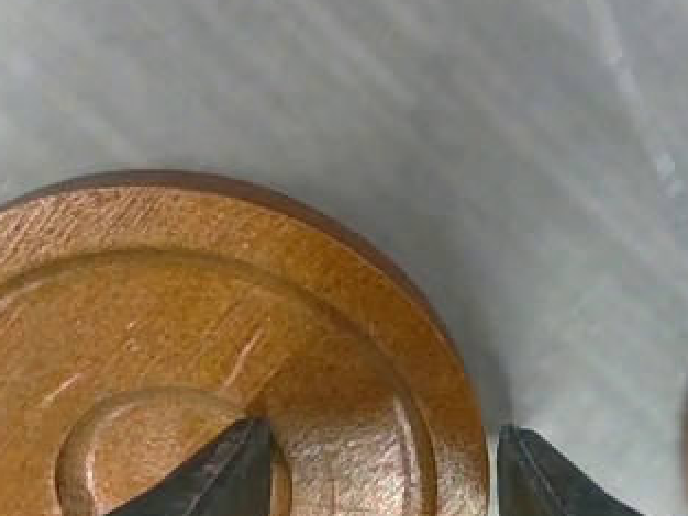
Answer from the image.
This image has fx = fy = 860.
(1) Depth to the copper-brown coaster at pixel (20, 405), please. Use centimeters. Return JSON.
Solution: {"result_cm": 14.3}
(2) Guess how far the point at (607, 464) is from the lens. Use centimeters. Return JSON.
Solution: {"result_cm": 15.6}
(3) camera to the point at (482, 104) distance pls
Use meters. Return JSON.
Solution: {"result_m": 0.136}
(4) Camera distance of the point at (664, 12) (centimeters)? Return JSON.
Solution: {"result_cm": 13.2}
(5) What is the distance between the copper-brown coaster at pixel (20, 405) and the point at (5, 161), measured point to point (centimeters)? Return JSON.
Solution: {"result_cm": 3.9}
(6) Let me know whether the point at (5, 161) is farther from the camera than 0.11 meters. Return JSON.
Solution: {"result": true}
